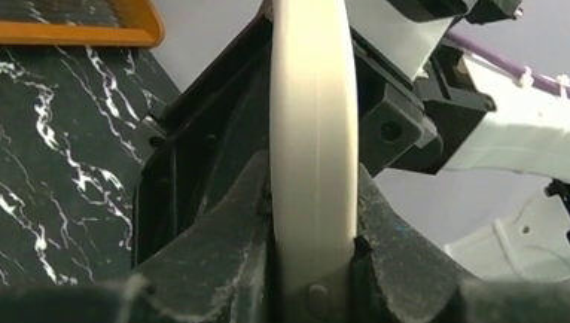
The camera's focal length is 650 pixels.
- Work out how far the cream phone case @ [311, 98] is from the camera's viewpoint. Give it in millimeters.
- 92mm
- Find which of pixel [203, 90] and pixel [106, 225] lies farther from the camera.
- pixel [106, 225]
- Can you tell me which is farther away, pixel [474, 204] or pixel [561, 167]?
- pixel [474, 204]
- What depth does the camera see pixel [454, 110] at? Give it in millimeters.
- 331mm
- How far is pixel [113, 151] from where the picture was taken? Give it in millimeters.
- 634mm
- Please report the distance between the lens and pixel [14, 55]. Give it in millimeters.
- 576mm
